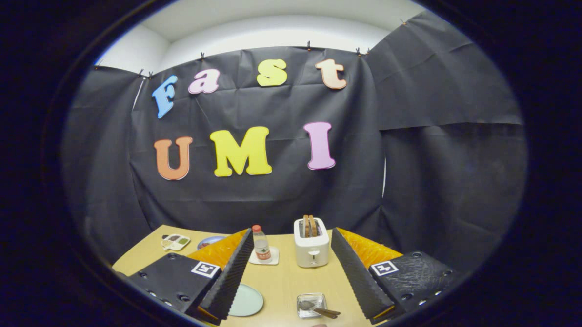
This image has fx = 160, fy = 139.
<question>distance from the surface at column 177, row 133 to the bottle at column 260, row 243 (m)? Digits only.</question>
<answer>0.89</answer>
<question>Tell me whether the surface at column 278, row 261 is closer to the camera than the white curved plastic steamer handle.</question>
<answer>White curved plastic steamer handle not visible.</answer>
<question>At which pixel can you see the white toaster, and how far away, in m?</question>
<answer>column 311, row 242, 0.46 metres</answer>
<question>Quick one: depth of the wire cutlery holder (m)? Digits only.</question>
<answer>No wire cutlery holder in this image.</answer>
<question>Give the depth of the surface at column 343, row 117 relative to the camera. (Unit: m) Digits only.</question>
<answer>0.85</answer>
